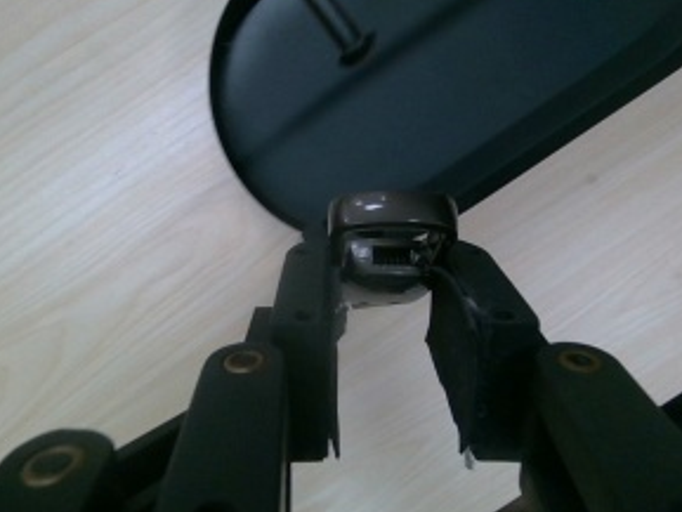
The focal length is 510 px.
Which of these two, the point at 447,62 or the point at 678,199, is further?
the point at 678,199

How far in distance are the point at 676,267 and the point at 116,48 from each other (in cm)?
33.6

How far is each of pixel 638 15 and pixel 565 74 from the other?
4.9 cm

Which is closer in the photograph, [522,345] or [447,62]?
[522,345]

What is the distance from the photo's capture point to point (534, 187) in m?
0.29

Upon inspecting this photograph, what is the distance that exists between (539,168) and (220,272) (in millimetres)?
186

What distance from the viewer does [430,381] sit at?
12.09 inches

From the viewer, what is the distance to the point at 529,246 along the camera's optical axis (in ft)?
0.97

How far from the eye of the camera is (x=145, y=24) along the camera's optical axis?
0.25 m

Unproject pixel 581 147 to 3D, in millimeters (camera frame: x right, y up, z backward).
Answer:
(134, 61, -285)

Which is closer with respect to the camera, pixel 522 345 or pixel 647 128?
pixel 522 345

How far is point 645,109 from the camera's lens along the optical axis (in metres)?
0.28

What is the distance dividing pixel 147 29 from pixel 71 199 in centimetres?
9.7

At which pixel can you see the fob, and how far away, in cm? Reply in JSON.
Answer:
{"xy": [390, 246], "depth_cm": 10.0}

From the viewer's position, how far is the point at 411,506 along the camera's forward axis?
1.061 feet

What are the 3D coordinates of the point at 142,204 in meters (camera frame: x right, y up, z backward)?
(-0.106, 0.028, -0.272)

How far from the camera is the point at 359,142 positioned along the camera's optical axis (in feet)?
0.90

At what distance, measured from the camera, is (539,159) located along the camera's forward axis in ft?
0.93
